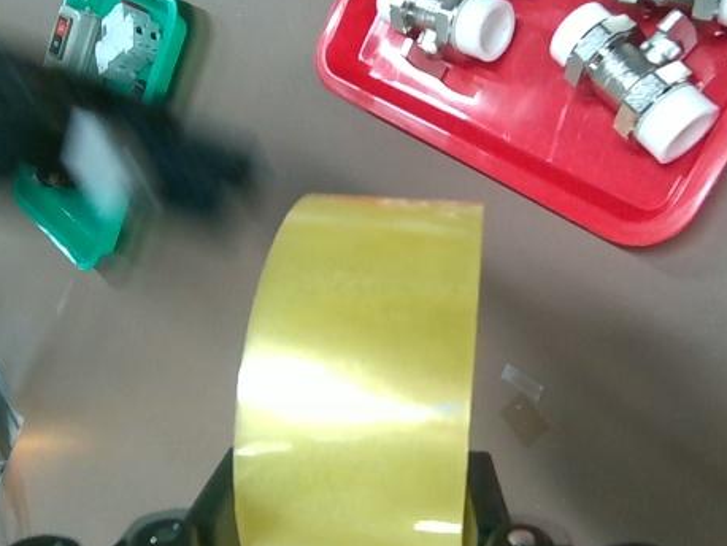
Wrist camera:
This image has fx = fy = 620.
In this image, which is closer: pixel column 99, row 415 or the roll at column 361, row 400?
Answer: roll at column 361, row 400
